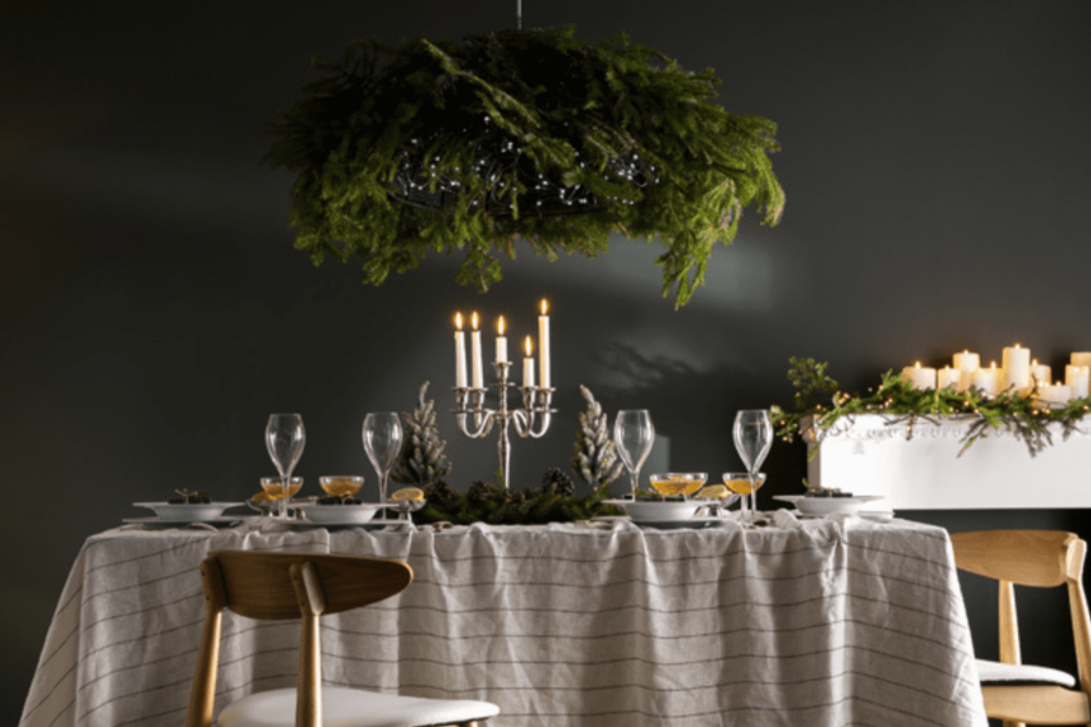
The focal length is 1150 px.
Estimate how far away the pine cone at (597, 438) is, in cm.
285.2
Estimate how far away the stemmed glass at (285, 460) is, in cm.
246.9
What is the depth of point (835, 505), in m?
2.449
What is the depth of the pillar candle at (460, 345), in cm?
294.7
